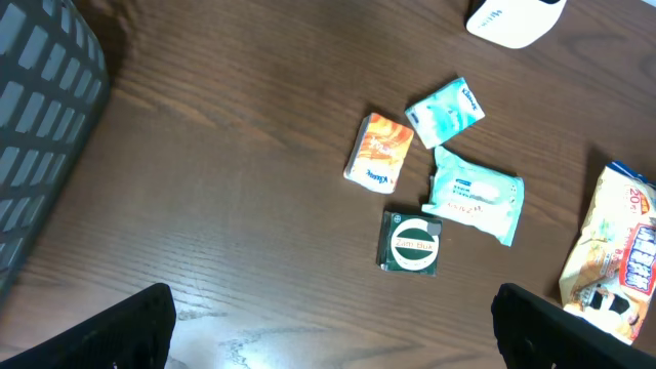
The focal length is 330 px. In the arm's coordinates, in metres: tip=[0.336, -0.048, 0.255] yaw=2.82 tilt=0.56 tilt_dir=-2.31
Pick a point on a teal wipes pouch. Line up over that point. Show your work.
Teal wipes pouch: pixel (477, 195)
Where the gripper would land: (268, 230)
Offset right in the picture ≈ 0.225 m
Offset up in the picture ≈ 0.038 m
Picture right, in the arm's axes = (cos(yaw), sin(yaw)) = (cos(2.82), sin(2.82)) = (-0.949, 0.316)
Picture up, in the arm's axes = (-sin(yaw), cos(yaw)) = (-0.316, -0.949)
Move = offset right × picture right + offset up × picture up = 0.225 × (-0.949, 0.316) + 0.038 × (-0.316, -0.949) = (-0.226, 0.035) m
New position = tip + move = (0.336, -0.048) + (-0.226, 0.035) = (0.110, -0.013) m
Length of the move = √((-0.226)² + 0.035²) = 0.229 m
Lined up to begin with (within 0.02 m)? 0.229 ≥ 0.02, so no
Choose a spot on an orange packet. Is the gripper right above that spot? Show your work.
Orange packet: pixel (372, 170)
Where the gripper would land: (268, 230)
Offset right in the picture ≈ 0.104 m
Offset up in the picture ≈ 0.063 m
Picture right, in the arm's axes = (cos(yaw), sin(yaw)) = (cos(2.82), sin(2.82)) = (-0.949, 0.316)
Picture up, in the arm's axes = (-sin(yaw), cos(yaw)) = (-0.316, -0.949)
Move = offset right × picture right + offset up × picture up = 0.104 × (-0.949, 0.316) + 0.063 × (-0.316, -0.949) = (-0.119, -0.027) m
New position = tip + move = (0.336, -0.048) + (-0.119, -0.027) = (0.217, -0.075) m
Length of the move = √((-0.119)² + (-0.027)²) = 0.122 m
Lined up (within 0.02 m)? 0.122 ≥ 0.02, so no
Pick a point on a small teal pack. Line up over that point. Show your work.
Small teal pack: pixel (447, 112)
Where the gripper would land: (268, 230)
Offset right in the picture ≈ 0.191 m
Offset up in the picture ≈ 0.130 m
Picture right, in the arm's axes = (cos(yaw), sin(yaw)) = (cos(2.82), sin(2.82)) = (-0.949, 0.316)
Picture up, in the arm's axes = (-sin(yaw), cos(yaw)) = (-0.316, -0.949)
Move = offset right × picture right + offset up × picture up = 0.191 × (-0.949, 0.316) + 0.130 × (-0.316, -0.949) = (-0.222, -0.063) m
New position = tip + move = (0.336, -0.048) + (-0.222, -0.063) = (0.114, -0.111) m
Length of the move = √((-0.222)² + (-0.063)²) = 0.231 m
Lined up to begin with (within 0.02 m)? 0.231 ≥ 0.02, so no
